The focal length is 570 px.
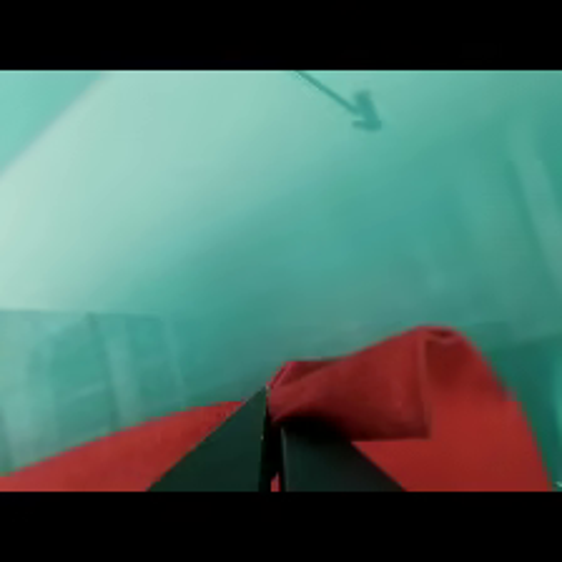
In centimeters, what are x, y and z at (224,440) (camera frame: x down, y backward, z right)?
(2.9, -12.9, -0.4)

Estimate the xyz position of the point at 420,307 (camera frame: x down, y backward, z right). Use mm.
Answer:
(-2, -246, 75)

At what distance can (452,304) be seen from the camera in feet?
0.781

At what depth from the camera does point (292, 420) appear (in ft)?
0.459

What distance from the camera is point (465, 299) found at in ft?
0.772

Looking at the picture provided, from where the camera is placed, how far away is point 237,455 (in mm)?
121

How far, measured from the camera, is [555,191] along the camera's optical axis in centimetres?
22.0

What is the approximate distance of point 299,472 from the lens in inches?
4.50

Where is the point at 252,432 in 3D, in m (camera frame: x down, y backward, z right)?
(0.028, -0.132, 0.002)

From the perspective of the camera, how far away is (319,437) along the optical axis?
0.128 metres

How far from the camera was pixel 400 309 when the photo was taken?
0.251 m

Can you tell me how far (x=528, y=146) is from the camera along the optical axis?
0.227 m
